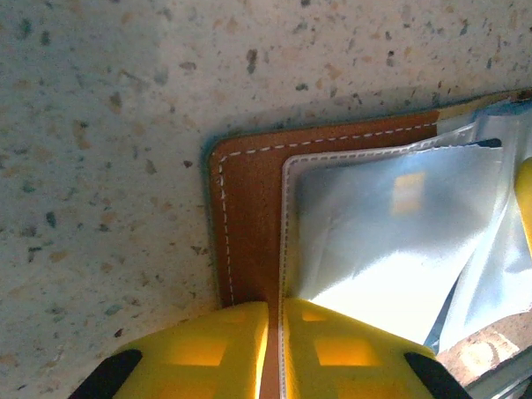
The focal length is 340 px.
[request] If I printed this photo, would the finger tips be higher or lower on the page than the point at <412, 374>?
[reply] higher
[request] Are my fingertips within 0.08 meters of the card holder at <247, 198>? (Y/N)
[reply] Y
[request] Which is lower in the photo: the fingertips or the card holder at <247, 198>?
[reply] the fingertips
